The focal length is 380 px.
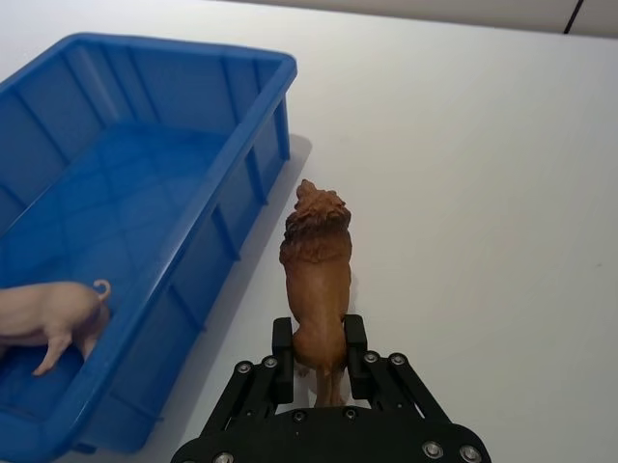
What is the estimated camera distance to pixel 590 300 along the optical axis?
0.679 ft

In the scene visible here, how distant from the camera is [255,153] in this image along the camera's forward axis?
21.6cm

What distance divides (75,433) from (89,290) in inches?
3.75

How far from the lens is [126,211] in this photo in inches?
10.27

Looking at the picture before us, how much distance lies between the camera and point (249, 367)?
14.3 centimetres

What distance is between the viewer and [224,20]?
443mm

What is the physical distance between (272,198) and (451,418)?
169mm

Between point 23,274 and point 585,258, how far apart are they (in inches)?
13.40

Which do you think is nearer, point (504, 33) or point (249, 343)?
point (249, 343)

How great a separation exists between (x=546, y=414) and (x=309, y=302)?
0.122 metres

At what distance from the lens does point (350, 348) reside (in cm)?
15.4

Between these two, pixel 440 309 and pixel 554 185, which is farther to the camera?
pixel 554 185

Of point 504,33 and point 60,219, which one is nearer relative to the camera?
point 60,219

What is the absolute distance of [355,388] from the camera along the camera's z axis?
0.477 feet

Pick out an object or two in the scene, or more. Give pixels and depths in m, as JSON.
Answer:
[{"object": "pink doll", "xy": [47, 314], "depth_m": 0.181}, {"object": "brown doll", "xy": [316, 258], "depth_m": 0.169}]

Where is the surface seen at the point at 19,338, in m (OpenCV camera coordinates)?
(-0.139, 0.051, 0.182)

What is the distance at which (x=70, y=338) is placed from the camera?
7.12 inches

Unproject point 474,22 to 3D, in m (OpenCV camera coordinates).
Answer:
(0.183, -0.230, 0.412)
